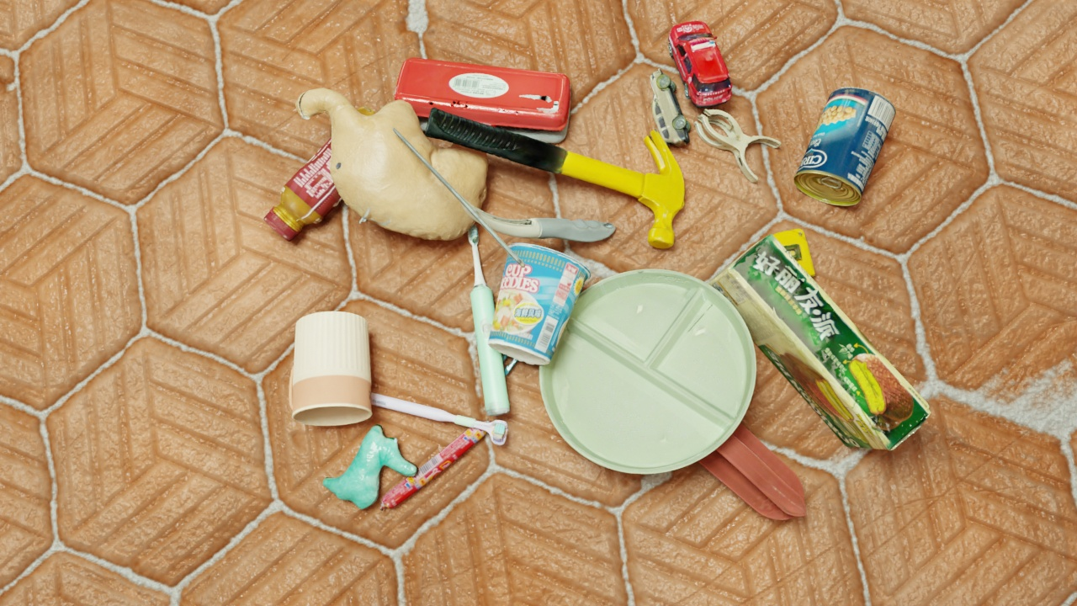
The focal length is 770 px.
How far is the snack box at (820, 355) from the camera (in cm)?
81.4
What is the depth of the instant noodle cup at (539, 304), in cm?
83.2
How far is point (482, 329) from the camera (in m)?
0.855
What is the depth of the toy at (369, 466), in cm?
85.1
